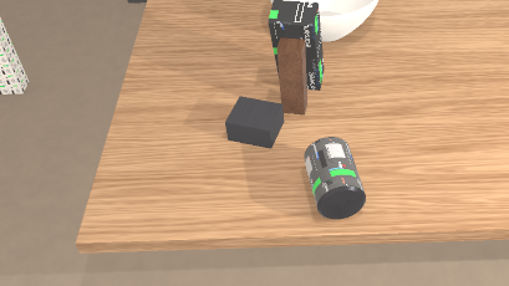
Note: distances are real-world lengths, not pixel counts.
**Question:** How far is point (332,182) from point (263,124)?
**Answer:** about 19.1 cm

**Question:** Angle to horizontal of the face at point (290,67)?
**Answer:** about 90 degrees

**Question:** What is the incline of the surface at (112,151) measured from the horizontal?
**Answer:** about 0 degrees

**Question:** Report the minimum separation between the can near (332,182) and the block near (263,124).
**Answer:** about 7.8 cm

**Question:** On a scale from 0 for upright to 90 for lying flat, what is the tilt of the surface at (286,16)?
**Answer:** about 74 degrees

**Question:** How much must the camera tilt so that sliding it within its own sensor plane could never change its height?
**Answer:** about 45 degrees

